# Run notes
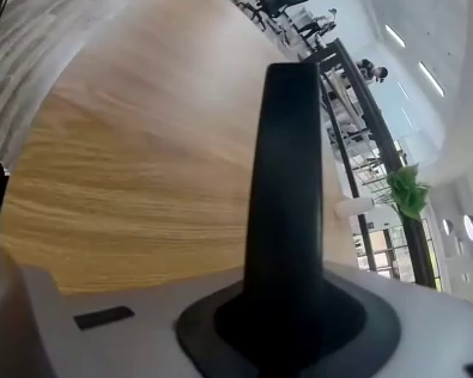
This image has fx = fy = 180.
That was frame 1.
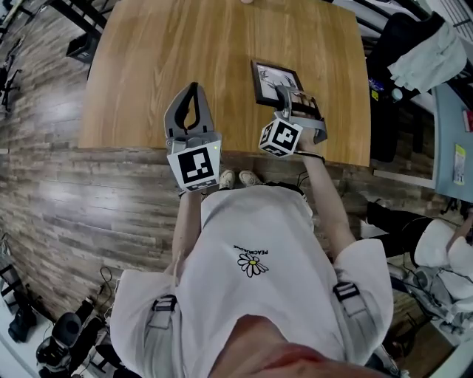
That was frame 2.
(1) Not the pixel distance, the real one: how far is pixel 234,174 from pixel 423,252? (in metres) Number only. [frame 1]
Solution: 0.78
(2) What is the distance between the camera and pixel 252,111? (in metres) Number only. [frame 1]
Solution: 0.38
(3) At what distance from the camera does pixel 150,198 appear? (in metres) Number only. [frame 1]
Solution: 0.20
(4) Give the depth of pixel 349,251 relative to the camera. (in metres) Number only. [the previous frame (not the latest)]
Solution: 0.58
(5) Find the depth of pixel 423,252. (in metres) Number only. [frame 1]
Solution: 0.45
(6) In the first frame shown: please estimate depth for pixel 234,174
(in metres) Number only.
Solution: 0.30
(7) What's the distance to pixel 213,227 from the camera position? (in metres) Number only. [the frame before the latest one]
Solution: 0.25
